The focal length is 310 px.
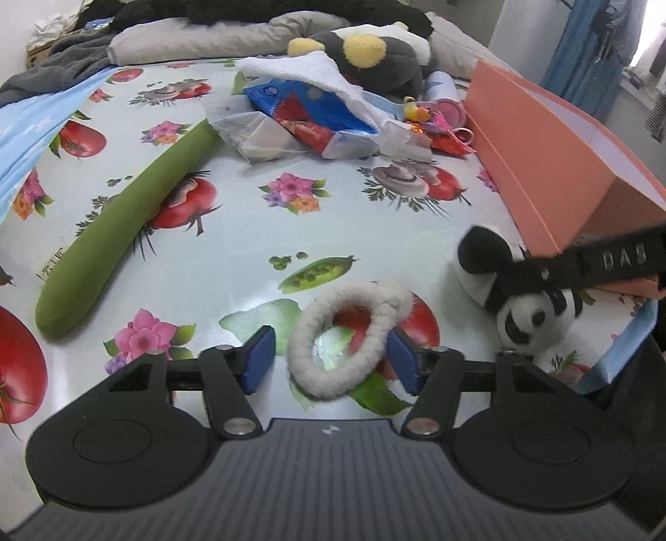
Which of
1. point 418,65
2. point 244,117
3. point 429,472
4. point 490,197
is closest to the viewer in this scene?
point 429,472

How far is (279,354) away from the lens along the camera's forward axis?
165mm

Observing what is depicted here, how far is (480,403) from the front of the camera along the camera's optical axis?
0.501ft

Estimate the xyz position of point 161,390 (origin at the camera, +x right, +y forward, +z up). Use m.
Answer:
(-0.044, 0.067, -0.033)

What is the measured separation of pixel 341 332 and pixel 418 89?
45.3cm

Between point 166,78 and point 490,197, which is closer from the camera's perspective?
point 490,197

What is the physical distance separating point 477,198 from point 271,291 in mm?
244

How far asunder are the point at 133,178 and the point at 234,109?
125 mm

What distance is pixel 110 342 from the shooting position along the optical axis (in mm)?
146

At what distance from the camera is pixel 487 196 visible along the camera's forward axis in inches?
12.42

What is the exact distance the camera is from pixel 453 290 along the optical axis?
0.715 feet

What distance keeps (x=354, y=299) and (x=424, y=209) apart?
140 mm

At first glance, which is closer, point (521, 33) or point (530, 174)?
point (530, 174)

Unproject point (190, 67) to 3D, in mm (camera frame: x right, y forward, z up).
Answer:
(-246, 421, 337)

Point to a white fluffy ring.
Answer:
(348, 335)

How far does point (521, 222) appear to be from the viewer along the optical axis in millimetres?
279

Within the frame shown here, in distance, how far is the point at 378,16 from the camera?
50.4 cm

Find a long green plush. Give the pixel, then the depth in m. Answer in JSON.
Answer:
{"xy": [125, 221], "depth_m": 0.180}

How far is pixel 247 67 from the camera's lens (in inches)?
11.16
